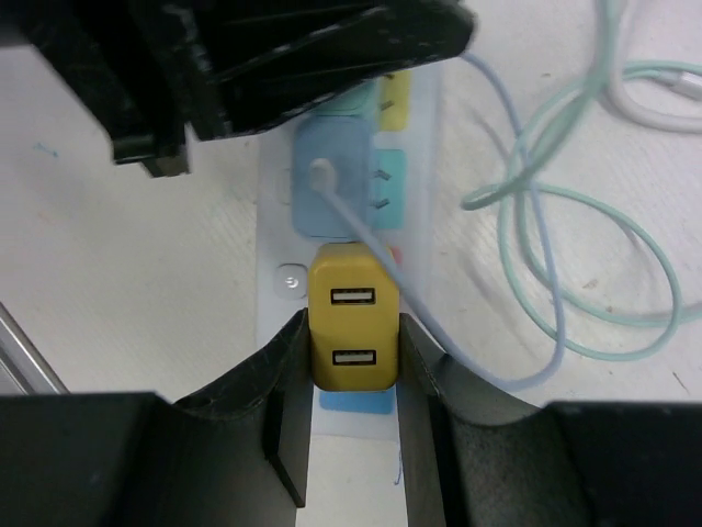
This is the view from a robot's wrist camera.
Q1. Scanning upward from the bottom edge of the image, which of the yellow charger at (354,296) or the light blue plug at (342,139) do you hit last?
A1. the light blue plug

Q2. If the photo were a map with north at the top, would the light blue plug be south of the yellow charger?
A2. no

